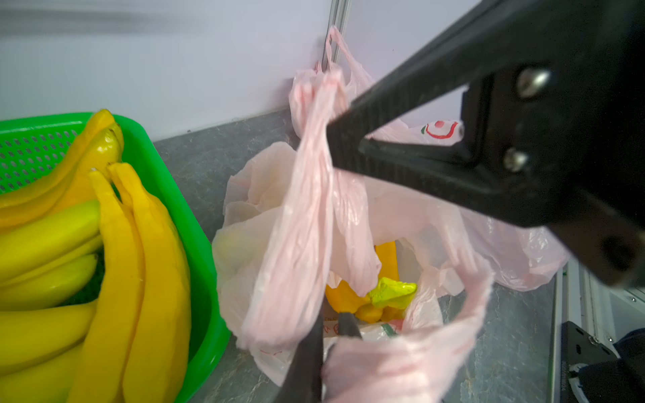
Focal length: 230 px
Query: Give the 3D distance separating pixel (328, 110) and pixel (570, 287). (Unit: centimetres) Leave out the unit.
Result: 61.3
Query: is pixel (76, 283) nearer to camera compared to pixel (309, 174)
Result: no
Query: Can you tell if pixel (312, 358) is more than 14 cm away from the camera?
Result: no
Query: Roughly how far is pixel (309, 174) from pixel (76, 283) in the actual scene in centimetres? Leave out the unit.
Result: 28.7
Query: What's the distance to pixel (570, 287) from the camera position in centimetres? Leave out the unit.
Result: 42.8
